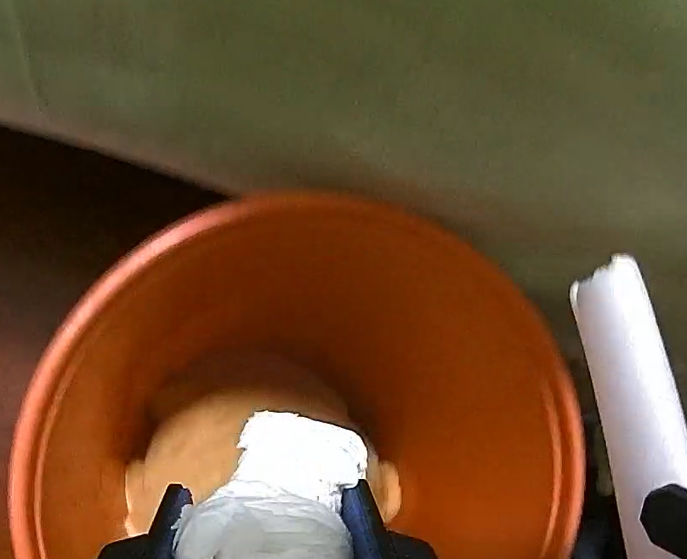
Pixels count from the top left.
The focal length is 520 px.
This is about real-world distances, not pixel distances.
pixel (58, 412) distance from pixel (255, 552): 12.0 cm.
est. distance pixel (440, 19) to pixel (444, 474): 26.2 cm.
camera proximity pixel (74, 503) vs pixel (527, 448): Pixel (74, 503).
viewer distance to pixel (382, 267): 23.8 cm.
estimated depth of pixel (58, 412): 16.2 cm.
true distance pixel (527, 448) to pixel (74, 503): 21.3 cm.
